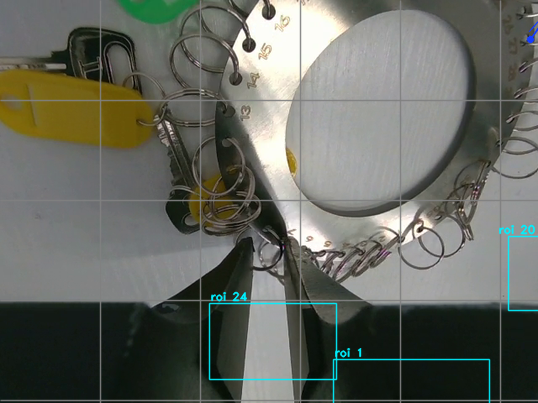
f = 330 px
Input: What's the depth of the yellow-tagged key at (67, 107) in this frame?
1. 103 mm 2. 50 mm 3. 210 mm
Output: 1.
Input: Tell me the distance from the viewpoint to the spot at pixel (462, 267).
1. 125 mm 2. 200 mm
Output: 2.
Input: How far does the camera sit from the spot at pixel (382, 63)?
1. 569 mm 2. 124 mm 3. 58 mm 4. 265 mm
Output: 2.
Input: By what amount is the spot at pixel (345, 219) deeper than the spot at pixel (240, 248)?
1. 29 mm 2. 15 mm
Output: 1.
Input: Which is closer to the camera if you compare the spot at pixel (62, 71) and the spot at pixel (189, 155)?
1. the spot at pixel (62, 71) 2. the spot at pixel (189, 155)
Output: 1.
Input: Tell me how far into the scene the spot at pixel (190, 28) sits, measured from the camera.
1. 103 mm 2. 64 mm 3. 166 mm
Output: 1.
